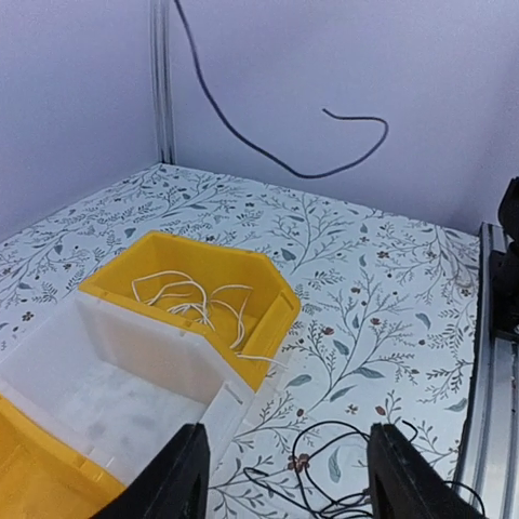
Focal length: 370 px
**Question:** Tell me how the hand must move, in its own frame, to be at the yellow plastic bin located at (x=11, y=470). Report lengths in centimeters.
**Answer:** 22.5 cm to the left, 15.9 cm down, 4.7 cm forward

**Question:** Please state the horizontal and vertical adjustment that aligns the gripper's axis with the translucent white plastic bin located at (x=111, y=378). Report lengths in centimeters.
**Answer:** 16.5 cm to the left, 14.8 cm down

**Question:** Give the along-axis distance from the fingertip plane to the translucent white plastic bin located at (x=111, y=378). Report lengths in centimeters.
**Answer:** 16.2 cm

